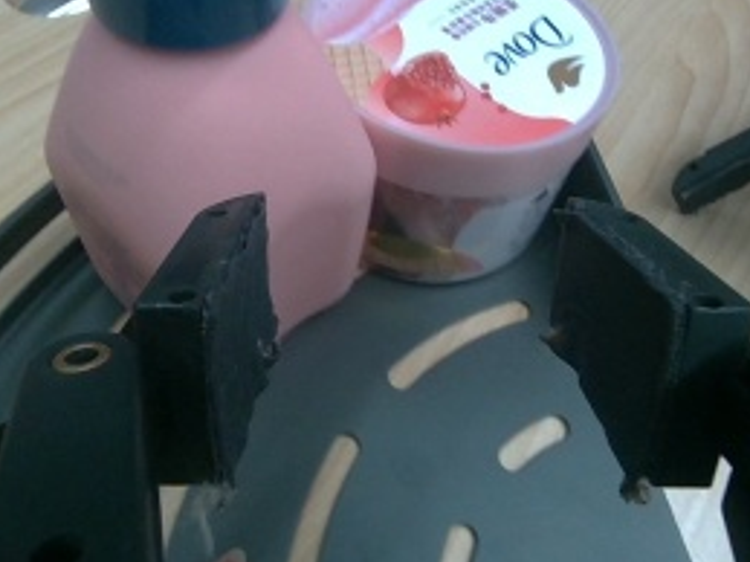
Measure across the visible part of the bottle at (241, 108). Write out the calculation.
True size ≈ 6.5 cm
Opposite edges: (53, 108), (351, 108)
Apparent size = 351 - 53 = 298 px
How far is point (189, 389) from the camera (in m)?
0.073
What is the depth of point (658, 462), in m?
0.079
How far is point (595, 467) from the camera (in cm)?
18.8
